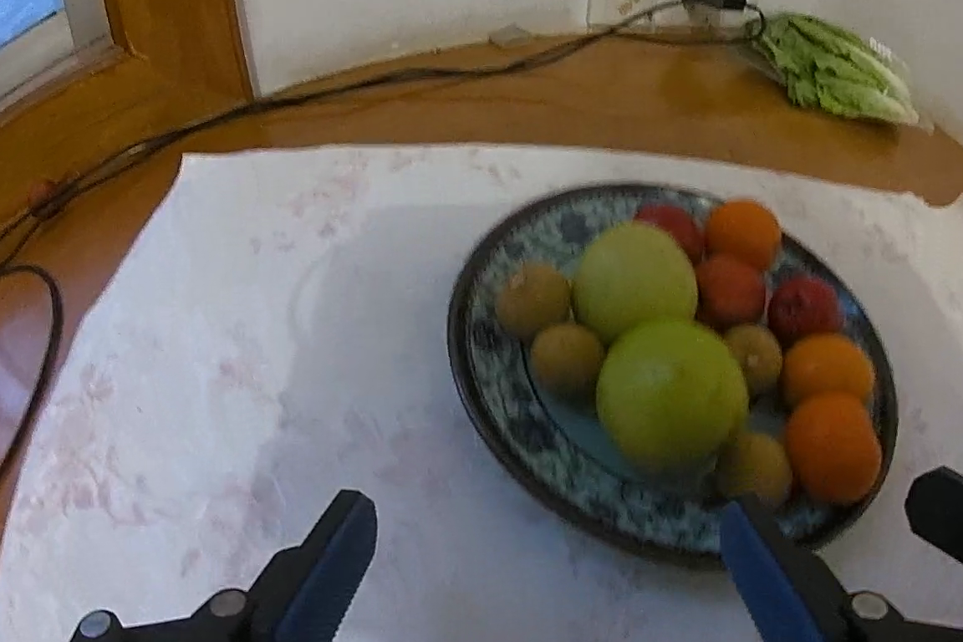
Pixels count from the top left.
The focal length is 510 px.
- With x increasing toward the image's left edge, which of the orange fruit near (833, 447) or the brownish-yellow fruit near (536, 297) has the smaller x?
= the orange fruit
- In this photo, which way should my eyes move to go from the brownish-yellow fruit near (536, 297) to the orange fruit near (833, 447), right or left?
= right
